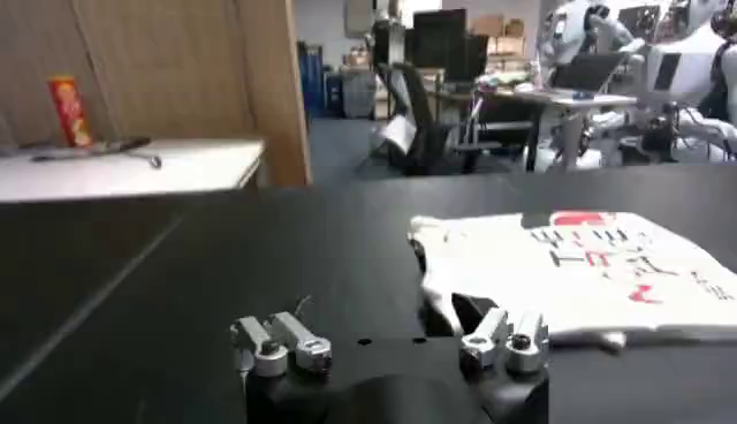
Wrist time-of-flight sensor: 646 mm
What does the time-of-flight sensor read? The time-of-flight sensor reads 646 mm.
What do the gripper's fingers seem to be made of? Silvery metal.
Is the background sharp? No, the background looks soft and somewhat blurry.
With the surface at (582, 247) as zero, what's the depth of the surface at (80, 134) (inches)? Number only. 32.6
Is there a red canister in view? Yes, at the left.
What's the camera depth reading for the T-shirt at pixel (576, 271) (inches)? Number only. 14.9
